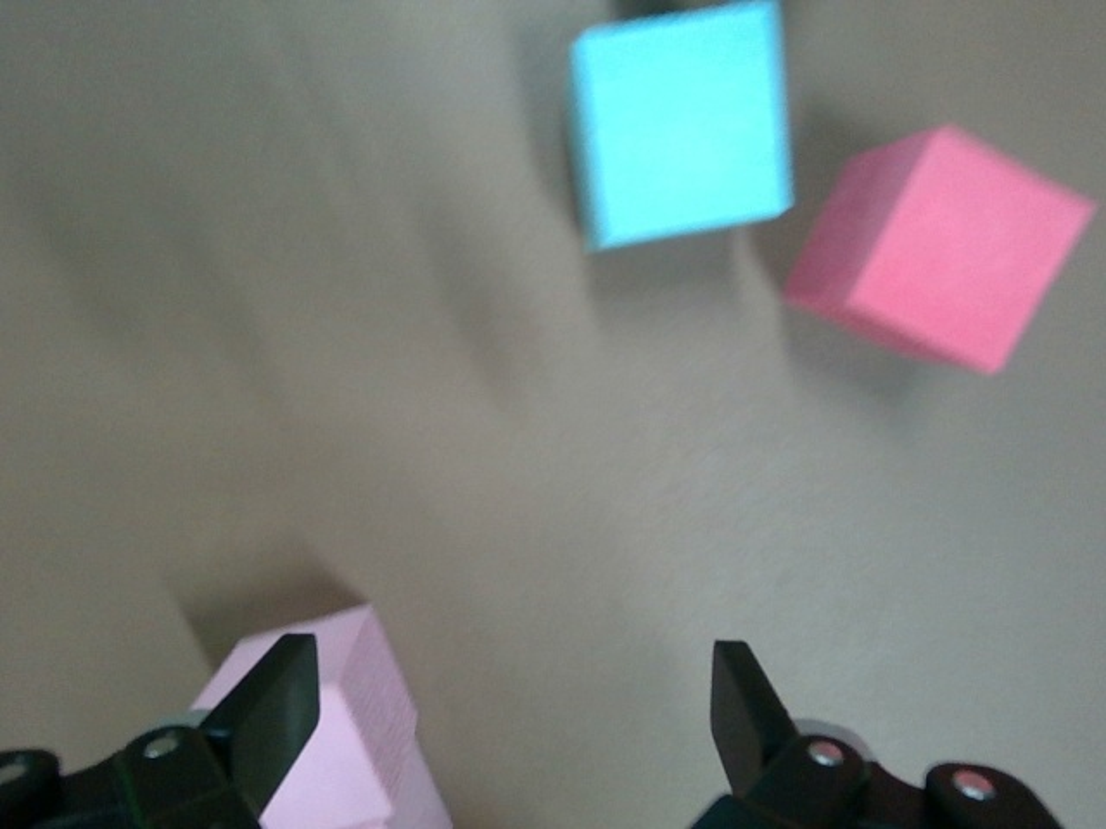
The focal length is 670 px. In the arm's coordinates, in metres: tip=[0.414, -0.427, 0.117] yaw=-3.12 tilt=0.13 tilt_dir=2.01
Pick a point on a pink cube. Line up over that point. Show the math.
Pink cube: at (358, 776)
Where the gripper would land: (517, 506)
Offset right in the picture: about -0.062 m
Offset up in the picture: about -0.083 m
Picture right, in the arm's axes = (cos(yaw), sin(yaw)) = (cos(-3.12), sin(-3.12)) = (-1.000, -0.022)
Picture up, in the arm's axes = (-sin(yaw), cos(yaw)) = (0.022, -1.000)
Move = offset right * picture right + offset up * picture up = -0.062 * (-1.000, -0.022) + (-0.083) * (0.022, -1.000) = (0.060, 0.084) m
Goal = tip + move = (0.414, -0.427) + (0.060, 0.084) = (0.474, -0.343) m
Length of the move = sqrt(0.060^2 + 0.084^2) = 0.103 m
Lined up to begin with (within 0.02 m)? 0.103 >= 0.02, so no
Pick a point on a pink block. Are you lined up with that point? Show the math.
Pink block: at (939, 246)
Where the gripper would land: (517, 506)
Offset right in the picture: about 0.138 m
Offset up in the picture: about 0.103 m
Picture right, in the arm's axes = (cos(yaw), sin(yaw)) = (cos(-3.12), sin(-3.12)) = (-1.000, -0.022)
Picture up, in the arm's axes = (-sin(yaw), cos(yaw)) = (0.022, -1.000)
Move = offset right * picture right + offset up * picture up = 0.138 * (-1.000, -0.022) + 0.103 * (0.022, -1.000) = (-0.136, -0.106) m
Goal = tip + move = (0.414, -0.427) + (-0.136, -0.106) = (0.278, -0.533) m
Length of the move = sqrt((-0.136)^2 + (-0.106)^2) = 0.172 m
Lined up (within 0.02 m)? 0.172 >= 0.02, so no
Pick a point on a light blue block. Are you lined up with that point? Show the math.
Light blue block: at (681, 147)
Where the gripper would land: (517, 506)
Offset right in the picture: about 0.054 m
Offset up in the picture: about 0.134 m
Picture right, in the arm's axes = (cos(yaw), sin(yaw)) = (cos(-3.12), sin(-3.12)) = (-1.000, -0.022)
Picture up, in the arm's axes = (-sin(yaw), cos(yaw)) = (0.022, -1.000)
Move = offset right * picture right + offset up * picture up = 0.054 * (-1.000, -0.022) + 0.134 * (0.022, -1.000) = (-0.051, -0.135) m
Goal = tip + move = (0.414, -0.427) + (-0.051, -0.135) = (0.363, -0.562) m
Length of the move = sqrt((-0.051)^2 + (-0.135)^2) = 0.144 m
Lined up (within 0.02 m)? 0.144 >= 0.02, so no
